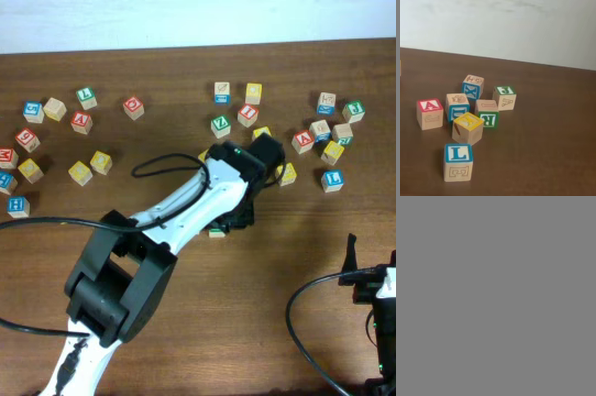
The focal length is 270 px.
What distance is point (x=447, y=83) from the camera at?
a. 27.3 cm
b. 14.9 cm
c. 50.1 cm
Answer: c
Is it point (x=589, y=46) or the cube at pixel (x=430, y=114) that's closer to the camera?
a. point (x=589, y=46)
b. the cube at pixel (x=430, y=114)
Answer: b
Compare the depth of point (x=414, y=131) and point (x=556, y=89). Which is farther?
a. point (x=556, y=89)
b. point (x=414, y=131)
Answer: a
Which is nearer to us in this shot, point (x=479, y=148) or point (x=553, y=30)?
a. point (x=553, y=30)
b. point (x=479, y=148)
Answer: b
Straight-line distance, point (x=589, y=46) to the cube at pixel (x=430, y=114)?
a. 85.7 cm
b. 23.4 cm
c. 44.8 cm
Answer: c
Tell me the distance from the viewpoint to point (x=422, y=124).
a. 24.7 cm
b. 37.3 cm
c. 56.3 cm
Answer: b
